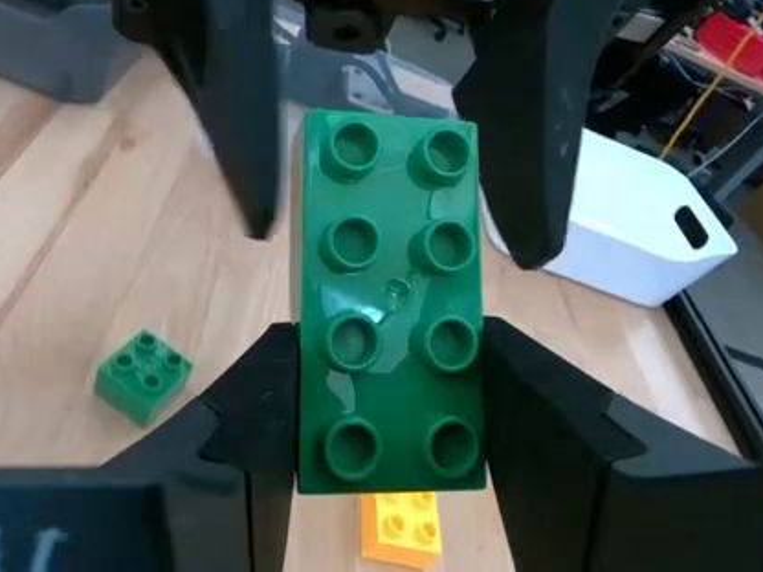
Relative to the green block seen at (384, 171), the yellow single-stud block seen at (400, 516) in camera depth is farther.
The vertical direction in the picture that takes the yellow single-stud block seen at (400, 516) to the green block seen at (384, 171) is up.
